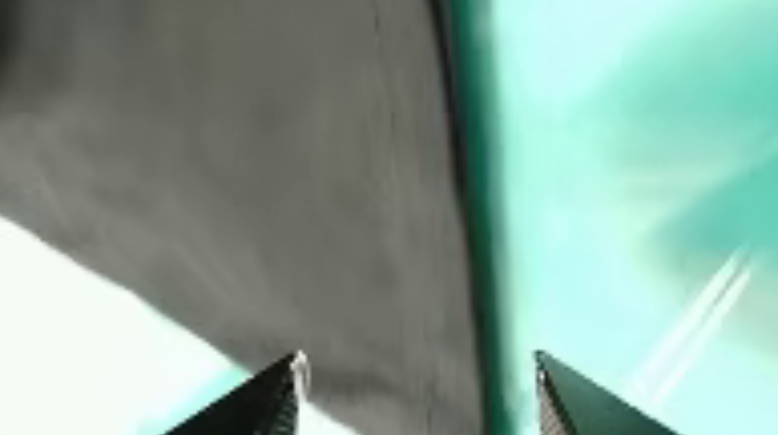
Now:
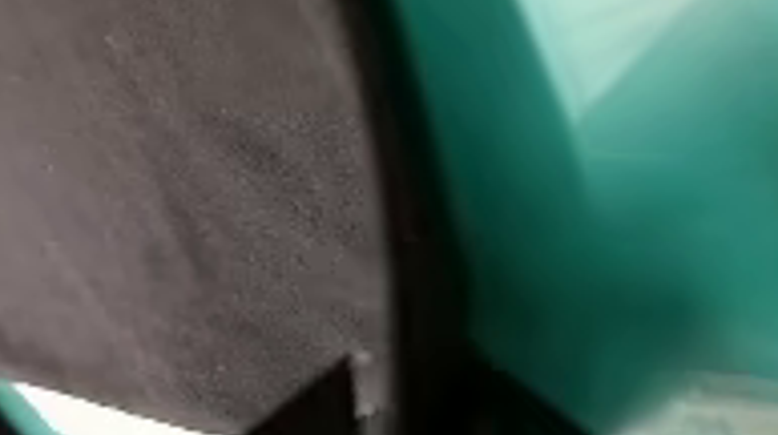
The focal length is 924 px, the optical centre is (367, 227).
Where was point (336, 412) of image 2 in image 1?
on the gripper
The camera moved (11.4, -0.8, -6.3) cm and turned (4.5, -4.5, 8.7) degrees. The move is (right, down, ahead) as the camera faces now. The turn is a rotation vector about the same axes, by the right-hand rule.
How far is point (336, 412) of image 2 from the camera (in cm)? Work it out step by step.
Match in image 1: it moves with the camera, so can't triangulate
Depth by eye: about 16.3 cm
